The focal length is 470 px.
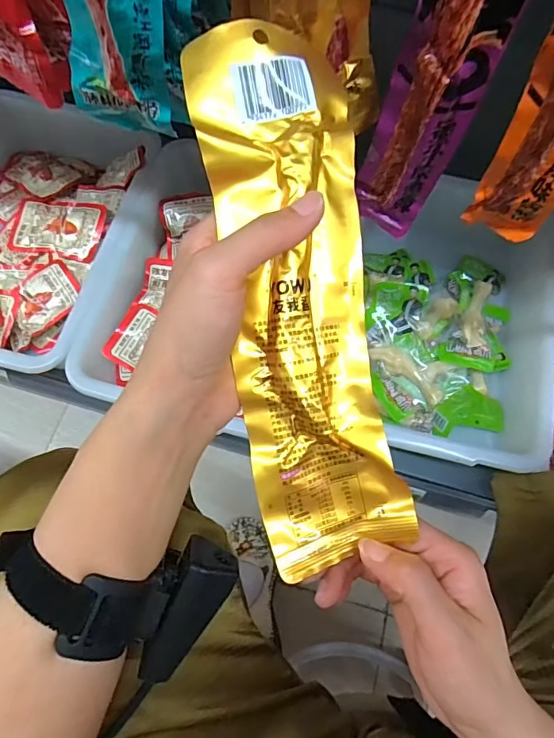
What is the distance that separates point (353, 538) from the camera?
0.823 feet

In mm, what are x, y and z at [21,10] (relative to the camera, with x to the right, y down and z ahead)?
(-174, -244, 319)

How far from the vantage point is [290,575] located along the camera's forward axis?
0.783 feet

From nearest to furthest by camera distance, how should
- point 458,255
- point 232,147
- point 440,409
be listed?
point 232,147
point 440,409
point 458,255

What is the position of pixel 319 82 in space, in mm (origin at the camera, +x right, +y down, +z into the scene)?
(20, -133, 218)

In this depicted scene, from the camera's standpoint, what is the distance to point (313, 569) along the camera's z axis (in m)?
0.244

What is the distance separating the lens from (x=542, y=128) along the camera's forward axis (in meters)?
0.368

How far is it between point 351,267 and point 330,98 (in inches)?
3.13

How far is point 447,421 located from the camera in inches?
22.31

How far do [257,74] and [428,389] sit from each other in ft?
1.506

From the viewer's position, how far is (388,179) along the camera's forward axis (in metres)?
0.439

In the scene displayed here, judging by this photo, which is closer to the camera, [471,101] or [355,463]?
[355,463]

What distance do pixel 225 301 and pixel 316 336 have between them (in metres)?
0.056

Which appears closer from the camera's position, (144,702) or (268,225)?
(268,225)

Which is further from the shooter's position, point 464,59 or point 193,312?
point 464,59

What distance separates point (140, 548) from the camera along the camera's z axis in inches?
8.50

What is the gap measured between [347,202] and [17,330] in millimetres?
551

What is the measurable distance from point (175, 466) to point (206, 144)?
14.9 cm

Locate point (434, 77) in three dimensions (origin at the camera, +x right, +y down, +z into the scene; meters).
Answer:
(0.113, -0.209, 0.336)

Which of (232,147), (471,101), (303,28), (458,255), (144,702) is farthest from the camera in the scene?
(458,255)

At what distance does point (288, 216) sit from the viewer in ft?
0.662

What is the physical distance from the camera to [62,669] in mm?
203

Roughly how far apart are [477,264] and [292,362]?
0.582m
